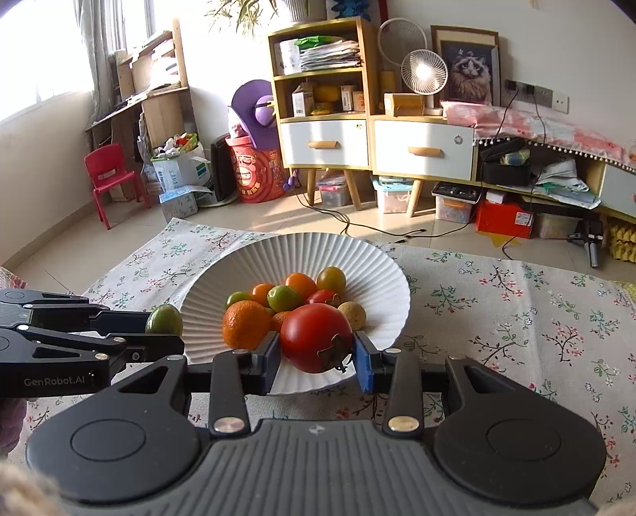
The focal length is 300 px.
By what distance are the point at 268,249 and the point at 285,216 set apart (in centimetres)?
94.1

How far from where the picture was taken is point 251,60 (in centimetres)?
120.8

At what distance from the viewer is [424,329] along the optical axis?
0.833 feet

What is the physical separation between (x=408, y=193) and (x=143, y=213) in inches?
59.26

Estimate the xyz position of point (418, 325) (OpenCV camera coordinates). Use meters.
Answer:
(0.095, 0.051, 0.260)

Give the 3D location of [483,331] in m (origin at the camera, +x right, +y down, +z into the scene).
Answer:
(0.154, 0.057, 0.238)

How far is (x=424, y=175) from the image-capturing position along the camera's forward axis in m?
0.974

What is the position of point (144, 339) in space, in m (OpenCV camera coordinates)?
(-0.097, 0.039, 0.144)

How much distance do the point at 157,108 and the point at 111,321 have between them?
174.5cm

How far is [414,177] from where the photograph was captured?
3.271 ft

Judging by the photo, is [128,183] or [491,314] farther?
[128,183]

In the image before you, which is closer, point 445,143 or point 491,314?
point 491,314

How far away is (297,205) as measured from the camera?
1.308 metres

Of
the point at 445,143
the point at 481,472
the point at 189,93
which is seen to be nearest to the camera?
the point at 481,472

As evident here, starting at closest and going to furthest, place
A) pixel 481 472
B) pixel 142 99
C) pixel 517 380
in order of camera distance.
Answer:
pixel 481 472, pixel 517 380, pixel 142 99

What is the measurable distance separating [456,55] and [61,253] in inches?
91.64

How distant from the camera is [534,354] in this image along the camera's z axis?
0.202 meters

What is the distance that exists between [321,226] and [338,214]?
0.116 meters

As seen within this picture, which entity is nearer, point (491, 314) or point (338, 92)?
point (491, 314)

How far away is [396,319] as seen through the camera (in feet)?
0.727

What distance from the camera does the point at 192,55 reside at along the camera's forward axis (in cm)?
128.9

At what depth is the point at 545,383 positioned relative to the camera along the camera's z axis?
175mm

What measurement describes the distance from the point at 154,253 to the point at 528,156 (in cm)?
105.9
